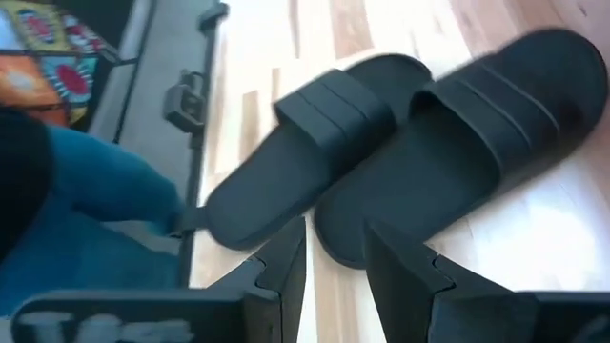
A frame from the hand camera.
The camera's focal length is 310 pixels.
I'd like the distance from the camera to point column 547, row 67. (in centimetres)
Looks like 23 cm.
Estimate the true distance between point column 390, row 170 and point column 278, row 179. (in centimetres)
It comes to 10 cm.
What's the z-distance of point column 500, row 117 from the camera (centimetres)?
Close to 20 cm.
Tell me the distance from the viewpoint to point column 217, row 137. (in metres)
Roughly 0.40 m.
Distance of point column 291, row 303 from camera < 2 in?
no
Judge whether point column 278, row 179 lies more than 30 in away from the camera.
no
